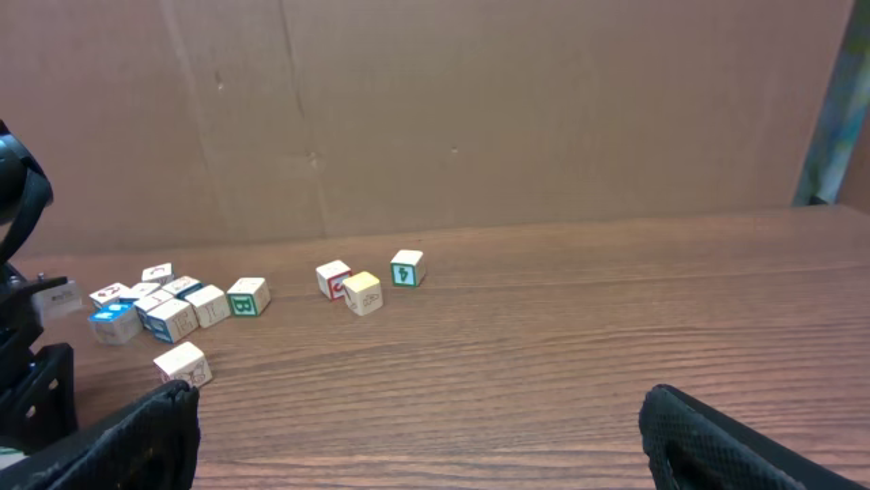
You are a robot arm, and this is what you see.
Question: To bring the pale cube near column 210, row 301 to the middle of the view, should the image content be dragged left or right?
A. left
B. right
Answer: B. right

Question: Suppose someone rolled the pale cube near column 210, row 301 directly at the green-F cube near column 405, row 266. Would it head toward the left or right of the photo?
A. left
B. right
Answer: B. right

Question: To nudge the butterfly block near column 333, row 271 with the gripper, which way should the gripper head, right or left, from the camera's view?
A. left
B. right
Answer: A. left

